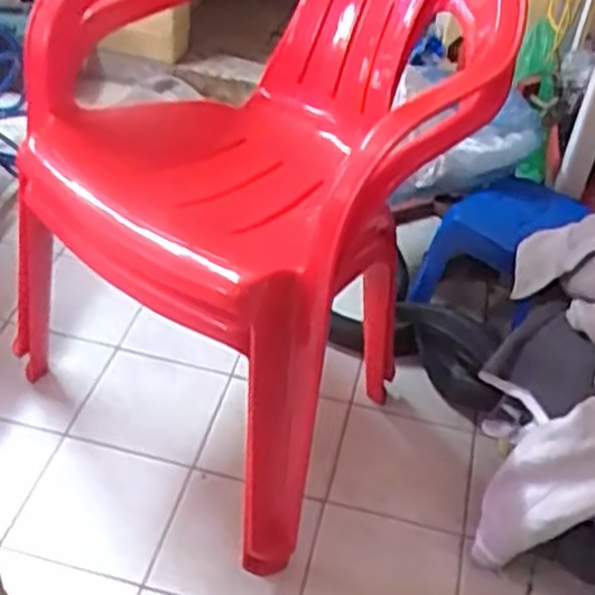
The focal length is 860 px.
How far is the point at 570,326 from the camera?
3.659ft

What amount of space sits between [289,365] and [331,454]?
39.2 centimetres

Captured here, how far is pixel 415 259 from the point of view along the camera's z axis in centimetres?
165.7

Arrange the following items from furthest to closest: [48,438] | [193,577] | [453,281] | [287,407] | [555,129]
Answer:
1. [453,281]
2. [555,129]
3. [48,438]
4. [193,577]
5. [287,407]

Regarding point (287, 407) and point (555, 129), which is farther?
point (555, 129)

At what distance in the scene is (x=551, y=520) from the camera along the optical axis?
106.6cm

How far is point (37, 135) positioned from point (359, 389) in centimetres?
61.7

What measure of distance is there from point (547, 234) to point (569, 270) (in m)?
0.100

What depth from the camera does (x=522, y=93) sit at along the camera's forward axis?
130.7 cm

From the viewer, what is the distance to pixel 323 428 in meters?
1.274

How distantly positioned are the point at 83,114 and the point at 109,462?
48.7 cm

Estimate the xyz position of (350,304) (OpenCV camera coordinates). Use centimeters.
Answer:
(8.4, 1.1, 137.3)

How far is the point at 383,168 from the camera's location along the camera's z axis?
90.3cm

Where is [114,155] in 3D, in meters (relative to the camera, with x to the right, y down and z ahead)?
(-0.219, -0.170, 1.019)

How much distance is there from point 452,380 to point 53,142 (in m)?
0.708

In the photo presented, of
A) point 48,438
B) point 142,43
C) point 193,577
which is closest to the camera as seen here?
point 193,577

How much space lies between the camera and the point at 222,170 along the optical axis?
1.064m

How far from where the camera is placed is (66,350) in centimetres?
131.4

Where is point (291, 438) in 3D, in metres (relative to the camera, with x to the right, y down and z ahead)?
(-0.006, 0.157, 0.961)

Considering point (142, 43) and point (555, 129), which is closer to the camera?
point (555, 129)

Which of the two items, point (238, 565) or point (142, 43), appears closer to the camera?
point (238, 565)

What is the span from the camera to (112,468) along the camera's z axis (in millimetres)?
1202

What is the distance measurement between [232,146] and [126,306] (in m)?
0.401
